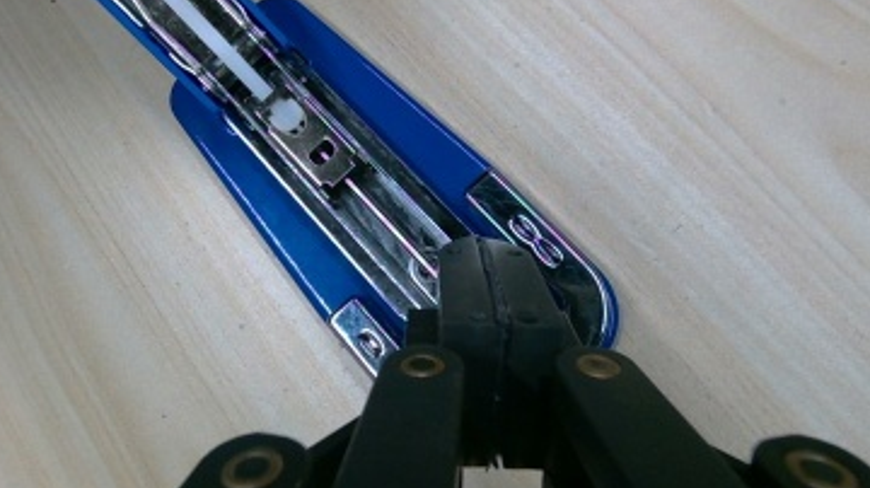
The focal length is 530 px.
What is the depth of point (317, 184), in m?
0.13
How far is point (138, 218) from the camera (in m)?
0.15
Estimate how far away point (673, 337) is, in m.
0.13
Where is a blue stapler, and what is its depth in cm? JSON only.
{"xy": [358, 184], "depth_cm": 13.0}
